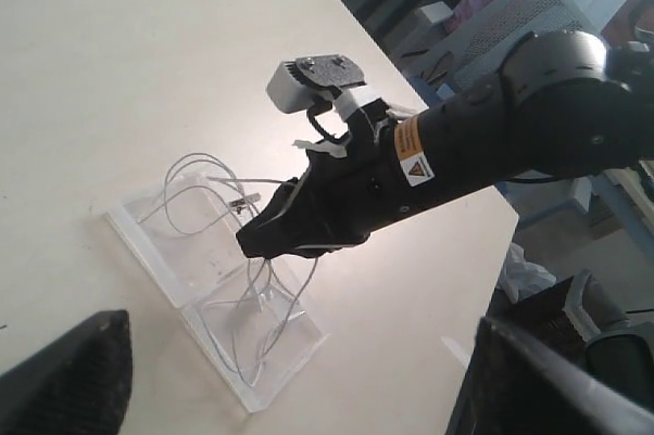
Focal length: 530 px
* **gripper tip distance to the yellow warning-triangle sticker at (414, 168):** 199 mm.
